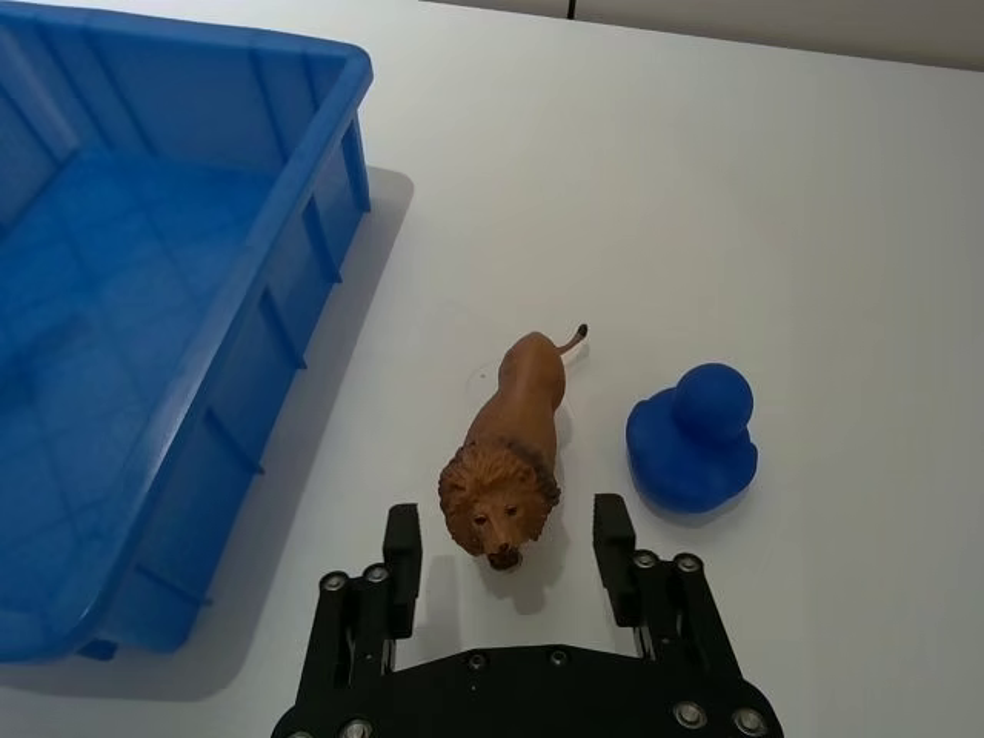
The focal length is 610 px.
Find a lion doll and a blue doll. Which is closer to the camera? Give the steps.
Lion doll: pixel (514, 446), depth: about 16.7 cm
Blue doll: pixel (697, 440), depth: about 20.4 cm
Depths: 16.7 < 20.4
Closer to the camera: lion doll
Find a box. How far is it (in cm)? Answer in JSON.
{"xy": [345, 69], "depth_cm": 23.9}
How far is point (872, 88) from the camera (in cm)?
36.5
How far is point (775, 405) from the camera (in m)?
0.242
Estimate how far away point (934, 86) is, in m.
0.367
